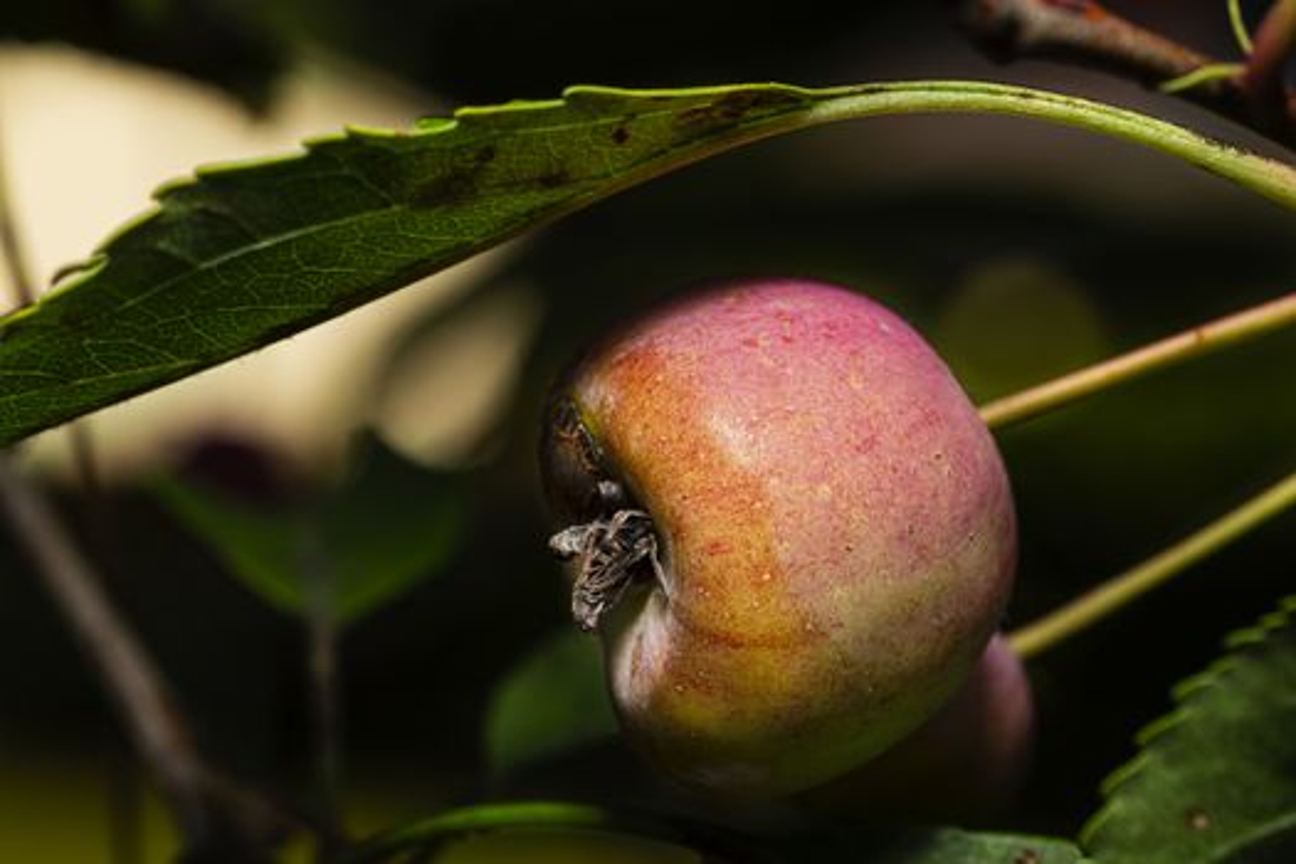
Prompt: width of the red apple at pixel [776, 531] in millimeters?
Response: 30

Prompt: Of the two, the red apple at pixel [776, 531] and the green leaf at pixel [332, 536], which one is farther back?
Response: green leaf

